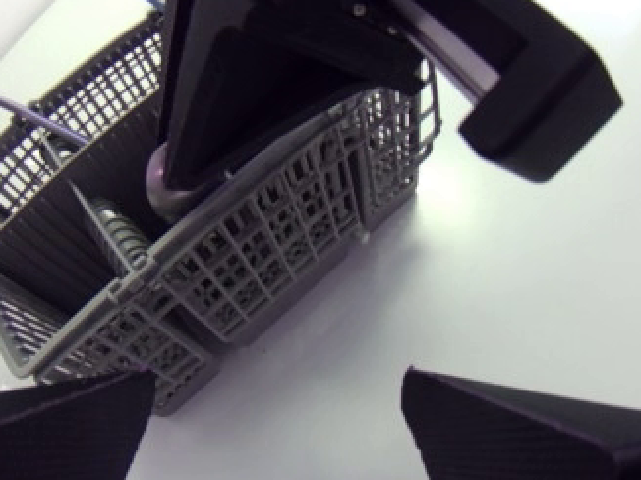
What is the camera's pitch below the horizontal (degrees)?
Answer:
Approx. 59°.
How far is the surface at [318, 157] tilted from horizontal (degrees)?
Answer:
Approx. 88°.
